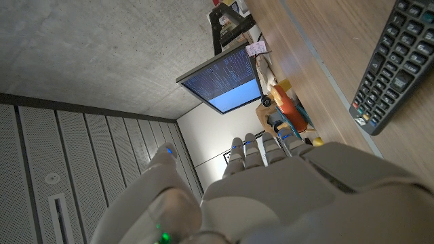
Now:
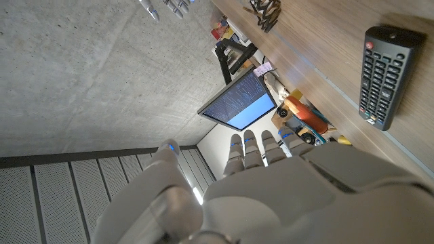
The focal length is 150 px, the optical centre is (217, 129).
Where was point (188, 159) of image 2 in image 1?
[164, 133]
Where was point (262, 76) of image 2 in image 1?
[253, 57]
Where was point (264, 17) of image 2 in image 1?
out of view
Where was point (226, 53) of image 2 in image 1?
[222, 23]
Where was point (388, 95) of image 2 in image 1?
[402, 84]
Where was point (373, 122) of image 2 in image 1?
[363, 122]
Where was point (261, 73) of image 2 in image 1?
[253, 53]
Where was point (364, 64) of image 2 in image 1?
[387, 29]
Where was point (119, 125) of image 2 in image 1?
[87, 76]
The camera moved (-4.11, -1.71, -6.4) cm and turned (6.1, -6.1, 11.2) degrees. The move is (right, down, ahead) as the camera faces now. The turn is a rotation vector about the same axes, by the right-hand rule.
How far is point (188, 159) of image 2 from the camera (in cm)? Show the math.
In image 1: (164, 133)
Lens distortion: small
Without the rotation = (164, 133) rotated by (-6.1, 6.1, -11.2) degrees = (184, 157)
Parallax in x = 184 - 188 = -4 px, too small to triangulate
Estimated depth: about 238.2 cm
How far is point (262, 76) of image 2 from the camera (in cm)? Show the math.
In image 1: (253, 57)
Lens distortion: small, but non-square pixels can throw off triangulation
Estimated depth: about 79.9 cm
